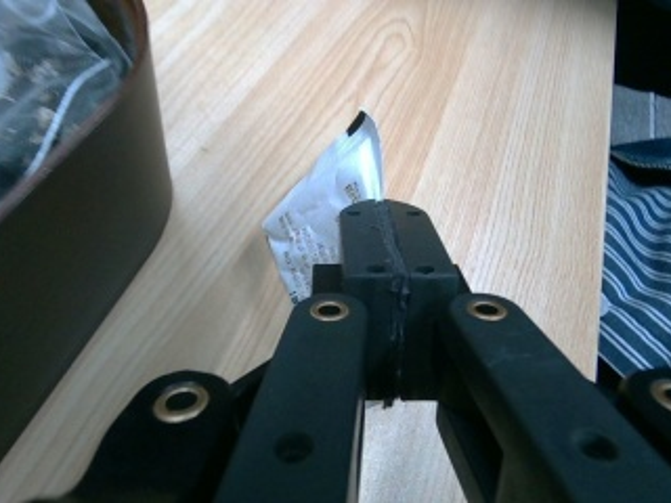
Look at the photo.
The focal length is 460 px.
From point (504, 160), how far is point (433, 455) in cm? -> 13.0 centimeters
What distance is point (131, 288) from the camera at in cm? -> 14.0 centimeters
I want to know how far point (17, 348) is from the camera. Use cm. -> 9.9 centimeters
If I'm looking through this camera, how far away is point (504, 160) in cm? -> 20.1 centimeters
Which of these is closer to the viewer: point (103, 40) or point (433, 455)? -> point (103, 40)
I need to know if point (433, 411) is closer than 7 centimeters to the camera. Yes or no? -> no
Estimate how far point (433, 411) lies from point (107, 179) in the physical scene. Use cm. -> 11.1 centimeters
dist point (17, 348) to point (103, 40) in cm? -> 7.5 centimeters
